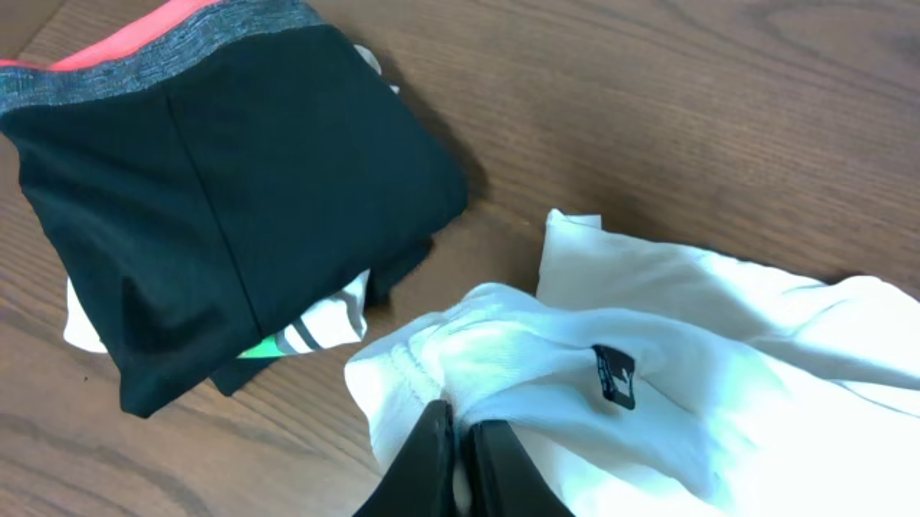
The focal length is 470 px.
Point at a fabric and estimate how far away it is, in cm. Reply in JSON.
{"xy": [219, 213], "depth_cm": 22.3}
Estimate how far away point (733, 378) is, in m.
0.266
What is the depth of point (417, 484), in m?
0.061
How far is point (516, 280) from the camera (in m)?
0.314
